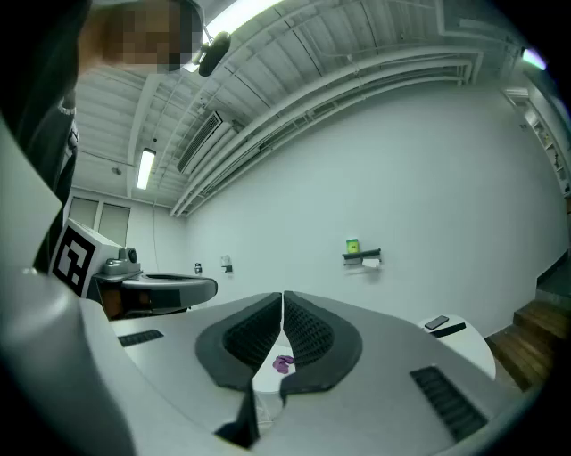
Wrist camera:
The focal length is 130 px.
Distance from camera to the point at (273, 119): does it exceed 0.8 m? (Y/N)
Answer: Y
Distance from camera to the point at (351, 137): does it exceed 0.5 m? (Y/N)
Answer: Y
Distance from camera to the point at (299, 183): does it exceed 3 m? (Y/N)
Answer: N
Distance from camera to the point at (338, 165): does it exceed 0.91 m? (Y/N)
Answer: Y
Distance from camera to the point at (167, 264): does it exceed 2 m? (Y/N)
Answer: Y
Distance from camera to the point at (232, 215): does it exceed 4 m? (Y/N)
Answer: N
